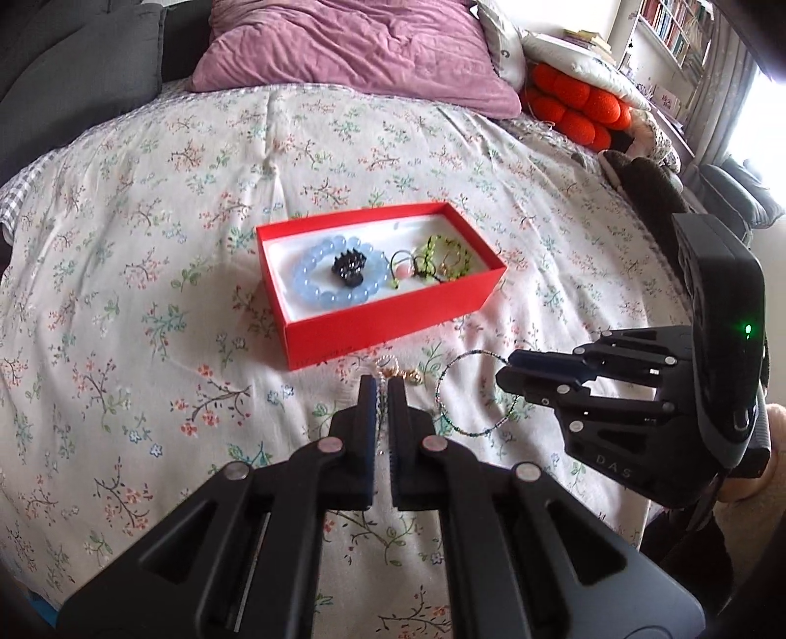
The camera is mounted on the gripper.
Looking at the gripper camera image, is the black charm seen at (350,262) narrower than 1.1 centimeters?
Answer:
No
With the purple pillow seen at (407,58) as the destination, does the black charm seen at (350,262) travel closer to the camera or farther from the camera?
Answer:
farther
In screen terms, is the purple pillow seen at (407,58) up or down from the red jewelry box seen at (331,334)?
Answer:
up
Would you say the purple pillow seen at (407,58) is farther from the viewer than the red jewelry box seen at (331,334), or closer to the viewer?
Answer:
farther
